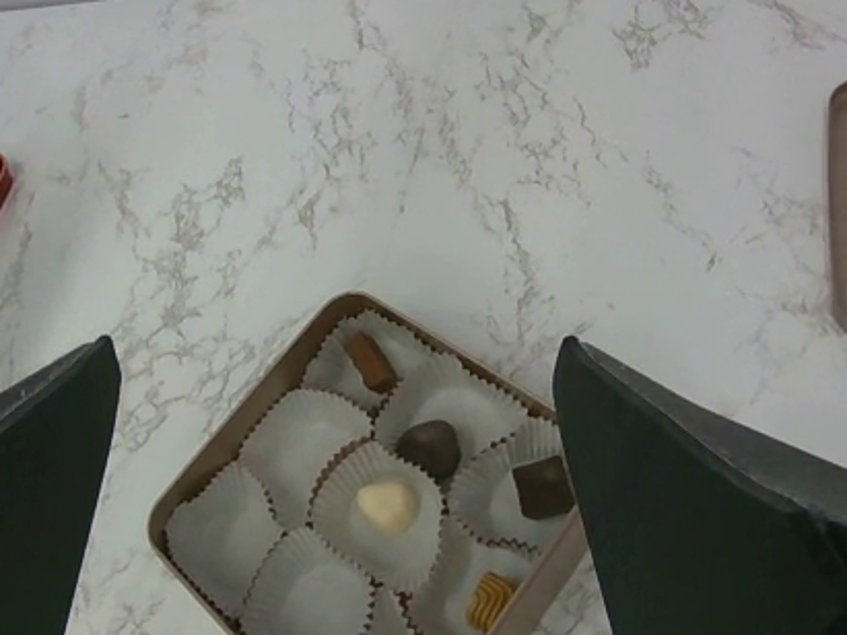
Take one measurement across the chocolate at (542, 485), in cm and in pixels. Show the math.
True span ≈ 2.7 cm
Edge pixels: (536, 462), (550, 516)
Span in pixels = √((550 − 536)² + (516 − 462)²) = 56 px
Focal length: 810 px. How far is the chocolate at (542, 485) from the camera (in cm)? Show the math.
Depth = focal length × true span ÷ span in pixels = 810 × 2.7 ÷ 56 = 39.1 cm
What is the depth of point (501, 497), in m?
0.427
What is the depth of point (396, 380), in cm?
48.3
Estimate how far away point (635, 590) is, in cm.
11.0
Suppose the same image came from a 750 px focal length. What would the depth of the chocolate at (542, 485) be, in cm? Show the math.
Depth = focal length × true span ÷ span in pixels = 750 × 2.7 ÷ 56 = 36.2 cm
